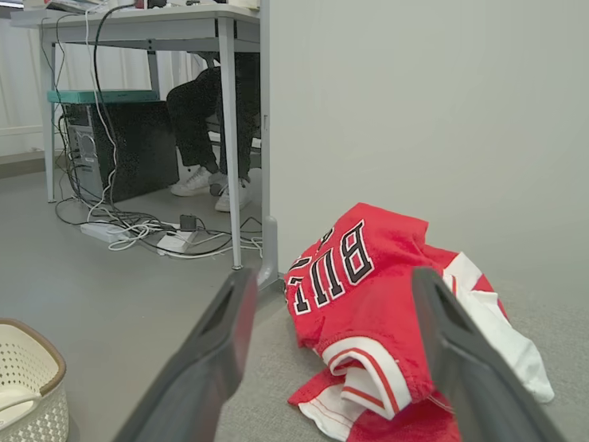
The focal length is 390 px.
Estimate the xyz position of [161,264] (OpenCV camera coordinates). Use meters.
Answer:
(-0.435, 0.147, 1.341)

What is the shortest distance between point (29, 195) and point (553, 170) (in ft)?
7.475

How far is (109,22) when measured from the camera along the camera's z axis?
124.8 centimetres

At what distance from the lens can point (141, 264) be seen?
1341mm

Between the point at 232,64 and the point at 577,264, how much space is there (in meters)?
0.987

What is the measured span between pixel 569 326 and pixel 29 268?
1462mm

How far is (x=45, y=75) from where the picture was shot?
168.9 centimetres

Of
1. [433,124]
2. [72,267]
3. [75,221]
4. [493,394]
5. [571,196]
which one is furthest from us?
[75,221]

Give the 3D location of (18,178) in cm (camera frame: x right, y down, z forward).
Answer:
(-154.7, -23.3, 238.4)

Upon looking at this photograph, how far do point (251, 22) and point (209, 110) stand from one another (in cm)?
85.1

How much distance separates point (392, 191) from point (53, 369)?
0.714 m

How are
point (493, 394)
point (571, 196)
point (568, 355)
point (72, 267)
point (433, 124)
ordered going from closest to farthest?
point (493, 394) < point (568, 355) < point (571, 196) < point (433, 124) < point (72, 267)

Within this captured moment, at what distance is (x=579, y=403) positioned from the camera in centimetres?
25.3

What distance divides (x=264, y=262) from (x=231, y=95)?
0.489 m

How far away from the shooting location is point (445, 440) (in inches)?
8.58

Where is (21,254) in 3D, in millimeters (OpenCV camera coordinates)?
(-920, 116, 1414)

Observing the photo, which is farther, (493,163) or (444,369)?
(493,163)

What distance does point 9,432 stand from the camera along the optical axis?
556 millimetres

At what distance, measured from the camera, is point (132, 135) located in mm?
1907

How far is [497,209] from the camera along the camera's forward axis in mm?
742

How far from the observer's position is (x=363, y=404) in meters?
0.233

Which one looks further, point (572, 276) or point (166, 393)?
point (572, 276)

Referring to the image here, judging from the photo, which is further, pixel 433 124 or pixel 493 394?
pixel 433 124
